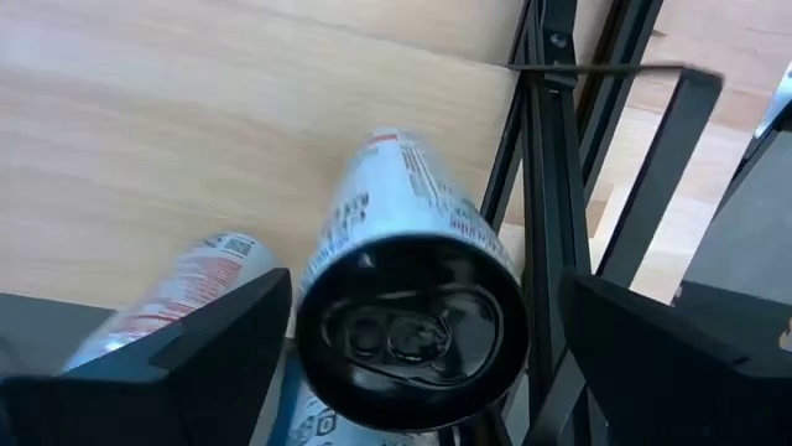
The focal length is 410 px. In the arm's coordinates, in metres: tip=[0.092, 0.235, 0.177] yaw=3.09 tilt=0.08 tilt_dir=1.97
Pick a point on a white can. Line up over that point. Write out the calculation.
White can: pixel (408, 309)
Where the gripper would land: (430, 291)
Error right in the image ≈ -0.007 m
Error up in the image ≈ 0.004 m
Image right, in the arm's axes = (cos(yaw), sin(yaw)) = (cos(3.09), sin(3.09)) = (-0.999, 0.052)
Image up, in the arm's axes = (-sin(yaw), cos(yaw)) = (-0.052, -0.999)
Move = error right × image right + error up × image up = -0.007 × (-0.999, 0.052) + 0.004 × (-0.052, -0.999) = (0.007, -0.004) m
Target = tip + move = (0.092, 0.235) + (0.007, -0.004) = (0.099, 0.231) m
Length of the move = √(0.007² + (-0.004)²) = 0.008 m
Lined up before the move (within 0.02 m)? 0.008 < 0.02, so yes
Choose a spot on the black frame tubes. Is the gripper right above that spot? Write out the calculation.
Black frame tubes: pixel (543, 223)
Where the gripper would land: (430, 291)
Error right in the image ≈ 0.060 m
Error up in the image ≈ -0.013 m, after correcting for the viewing angle (in raw pixels, the point is above the landing spot)
Image right, in the arm's axes = (cos(yaw), sin(yaw)) = (cos(3.09), sin(3.09)) = (-0.999, 0.052)
Image up, in the arm's axes = (-sin(yaw), cos(yaw)) = (-0.052, -0.999)
Move = error right × image right + error up × image up = 0.060 × (-0.999, 0.052) + (-0.013) × (-0.052, -0.999) = (-0.059, 0.016) m
Target = tip + move = (0.092, 0.235) + (-0.059, 0.016) = (0.033, 0.251) m
Length of the move = √((-0.059)² + 0.016²) = 0.061 m
Lined up (within 0.02 m)? 0.061 ≥ 0.02, so no
